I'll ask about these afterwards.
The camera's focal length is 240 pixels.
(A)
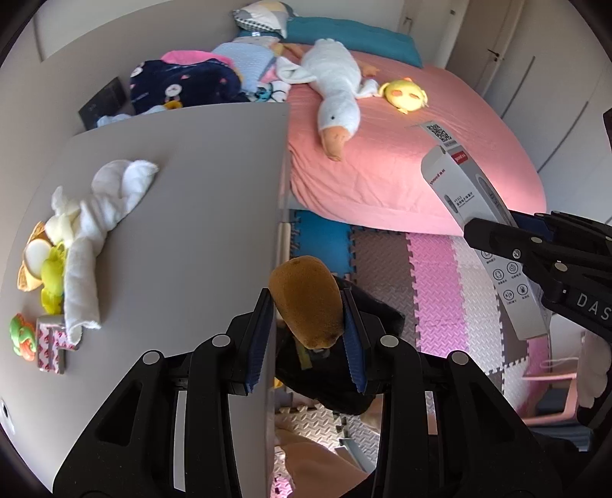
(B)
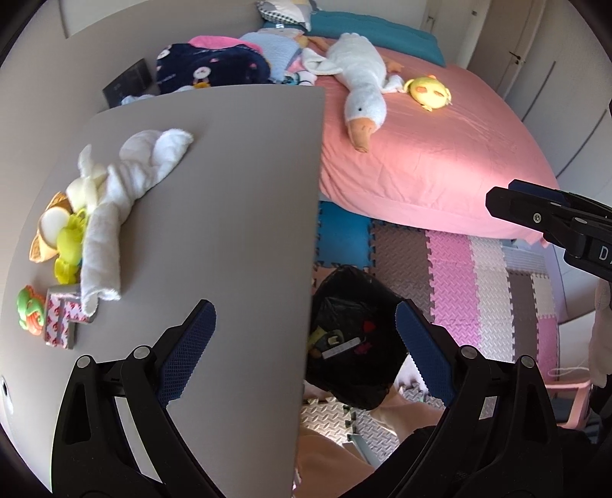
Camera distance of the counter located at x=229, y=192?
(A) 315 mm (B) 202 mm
B
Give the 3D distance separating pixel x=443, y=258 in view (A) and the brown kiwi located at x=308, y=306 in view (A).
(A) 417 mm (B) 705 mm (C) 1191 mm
C
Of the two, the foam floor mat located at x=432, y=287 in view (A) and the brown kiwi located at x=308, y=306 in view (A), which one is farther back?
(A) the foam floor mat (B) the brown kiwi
A
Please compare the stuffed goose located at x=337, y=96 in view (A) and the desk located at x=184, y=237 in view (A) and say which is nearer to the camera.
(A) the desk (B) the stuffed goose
A
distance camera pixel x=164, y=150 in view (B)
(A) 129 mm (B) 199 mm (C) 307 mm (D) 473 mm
B
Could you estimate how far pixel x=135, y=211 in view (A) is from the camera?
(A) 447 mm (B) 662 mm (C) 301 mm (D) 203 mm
D
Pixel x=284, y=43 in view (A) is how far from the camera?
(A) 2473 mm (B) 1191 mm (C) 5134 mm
B
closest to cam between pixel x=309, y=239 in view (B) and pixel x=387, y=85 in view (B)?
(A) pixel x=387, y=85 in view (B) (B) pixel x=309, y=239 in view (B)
B
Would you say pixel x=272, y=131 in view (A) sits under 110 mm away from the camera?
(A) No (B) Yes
A
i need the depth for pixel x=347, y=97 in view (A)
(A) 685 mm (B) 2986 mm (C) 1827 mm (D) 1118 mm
A
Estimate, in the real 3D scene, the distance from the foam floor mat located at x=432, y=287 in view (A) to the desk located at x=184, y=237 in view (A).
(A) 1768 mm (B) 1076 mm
B
